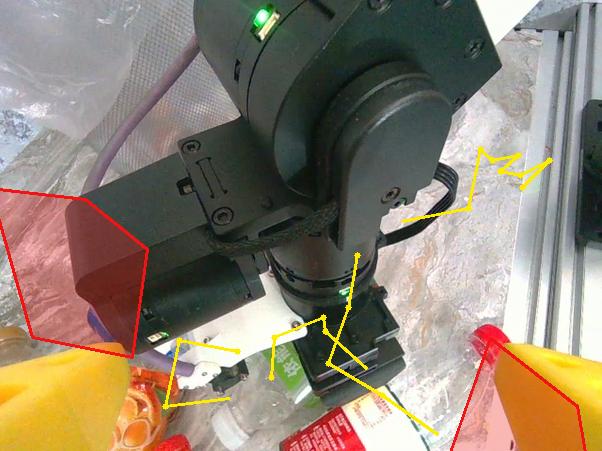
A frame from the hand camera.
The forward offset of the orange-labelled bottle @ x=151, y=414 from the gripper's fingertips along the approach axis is 129 mm.
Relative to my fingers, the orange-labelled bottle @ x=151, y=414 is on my left.
